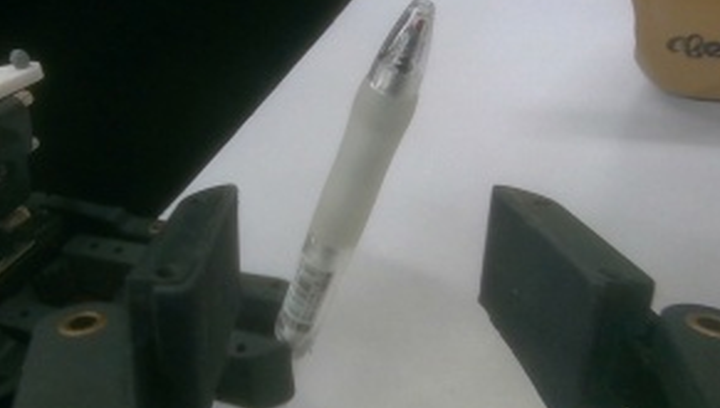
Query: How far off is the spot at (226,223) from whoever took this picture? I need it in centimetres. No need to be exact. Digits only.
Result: 9
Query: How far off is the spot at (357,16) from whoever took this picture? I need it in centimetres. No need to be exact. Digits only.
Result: 51
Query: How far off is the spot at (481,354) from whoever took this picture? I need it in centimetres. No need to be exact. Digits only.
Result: 21
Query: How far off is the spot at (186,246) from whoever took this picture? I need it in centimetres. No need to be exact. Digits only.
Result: 8
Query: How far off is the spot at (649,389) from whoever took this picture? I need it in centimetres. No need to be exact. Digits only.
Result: 7
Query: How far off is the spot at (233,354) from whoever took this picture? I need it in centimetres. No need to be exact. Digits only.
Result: 14
